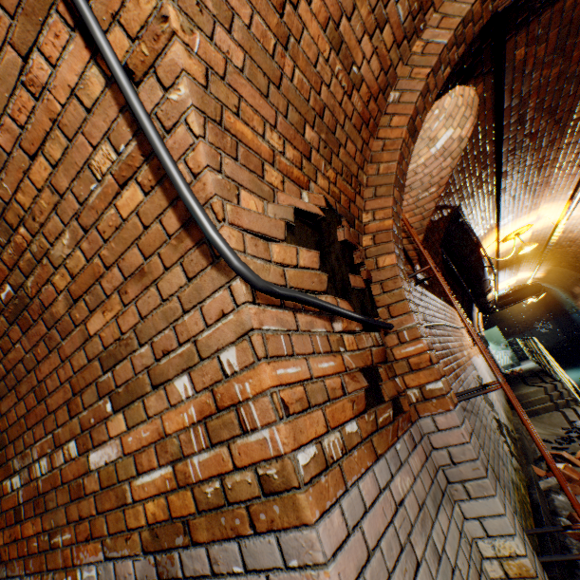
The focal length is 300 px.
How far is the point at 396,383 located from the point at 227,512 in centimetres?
116

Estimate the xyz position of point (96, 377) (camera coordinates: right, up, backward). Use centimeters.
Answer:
(-92, -41, -144)

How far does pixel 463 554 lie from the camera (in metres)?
1.47

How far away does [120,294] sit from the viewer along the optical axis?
4.30 ft

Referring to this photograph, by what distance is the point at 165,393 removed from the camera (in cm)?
118

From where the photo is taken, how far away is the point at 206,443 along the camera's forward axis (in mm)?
1047

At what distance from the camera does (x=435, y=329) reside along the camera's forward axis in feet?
13.0

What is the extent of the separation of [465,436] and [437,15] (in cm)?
280

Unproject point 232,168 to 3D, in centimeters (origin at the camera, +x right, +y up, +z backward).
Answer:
(-21, 45, -113)

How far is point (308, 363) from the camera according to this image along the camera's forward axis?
1143mm

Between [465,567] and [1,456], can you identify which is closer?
[465,567]

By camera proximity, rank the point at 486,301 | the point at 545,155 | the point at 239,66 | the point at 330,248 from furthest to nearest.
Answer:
the point at 486,301, the point at 545,155, the point at 330,248, the point at 239,66

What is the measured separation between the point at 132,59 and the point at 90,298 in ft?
3.21

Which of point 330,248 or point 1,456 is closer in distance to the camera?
point 330,248

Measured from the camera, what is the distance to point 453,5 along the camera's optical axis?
2.11 m

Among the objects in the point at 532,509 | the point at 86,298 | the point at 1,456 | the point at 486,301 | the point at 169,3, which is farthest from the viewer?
the point at 486,301

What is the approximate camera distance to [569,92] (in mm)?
3526

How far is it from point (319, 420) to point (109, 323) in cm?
101

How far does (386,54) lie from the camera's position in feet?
6.78

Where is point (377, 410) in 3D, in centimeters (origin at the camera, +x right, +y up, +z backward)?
(40, -55, -136)

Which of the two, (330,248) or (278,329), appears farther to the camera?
(330,248)

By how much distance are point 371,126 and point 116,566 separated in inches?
113

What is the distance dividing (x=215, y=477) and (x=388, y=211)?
1916 millimetres
